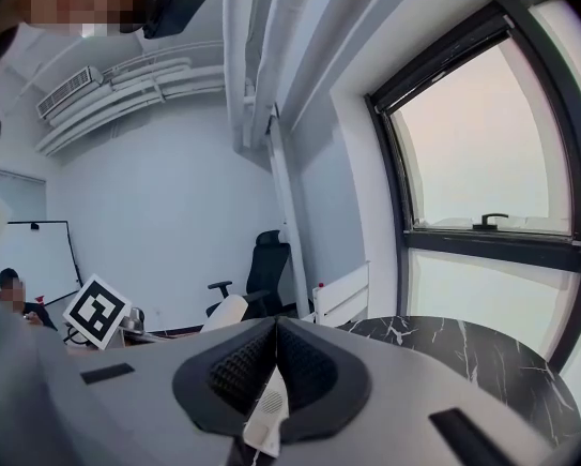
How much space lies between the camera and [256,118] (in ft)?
3.97

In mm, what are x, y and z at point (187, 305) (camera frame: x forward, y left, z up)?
(1613, 1226, -868)

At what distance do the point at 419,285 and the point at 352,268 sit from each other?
462 millimetres

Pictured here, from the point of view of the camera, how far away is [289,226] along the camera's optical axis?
4.681 feet

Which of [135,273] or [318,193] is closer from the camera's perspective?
[318,193]

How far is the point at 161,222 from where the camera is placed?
153.3 centimetres

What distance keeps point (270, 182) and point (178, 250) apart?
1.33 meters

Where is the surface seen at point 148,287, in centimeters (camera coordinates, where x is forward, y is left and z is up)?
(147.3, 170.6, -64.3)

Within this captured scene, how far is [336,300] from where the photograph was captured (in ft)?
2.02

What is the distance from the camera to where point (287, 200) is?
4.598 feet

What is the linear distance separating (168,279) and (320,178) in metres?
1.93

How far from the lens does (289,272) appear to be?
6.205 feet

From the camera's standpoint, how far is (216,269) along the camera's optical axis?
171.2 centimetres

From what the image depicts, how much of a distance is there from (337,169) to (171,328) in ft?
8.04

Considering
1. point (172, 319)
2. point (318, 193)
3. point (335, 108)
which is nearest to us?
point (335, 108)

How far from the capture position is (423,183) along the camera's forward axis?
767mm

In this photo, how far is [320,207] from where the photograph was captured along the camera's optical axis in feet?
4.19

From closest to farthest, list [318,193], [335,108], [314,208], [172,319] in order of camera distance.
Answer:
[335,108] < [318,193] < [314,208] < [172,319]

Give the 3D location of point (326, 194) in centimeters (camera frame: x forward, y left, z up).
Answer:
(113.2, -25.9, 27.4)

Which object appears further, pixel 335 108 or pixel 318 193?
pixel 318 193

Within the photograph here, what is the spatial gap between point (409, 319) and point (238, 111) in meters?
1.63

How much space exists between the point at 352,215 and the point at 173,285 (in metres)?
1.97
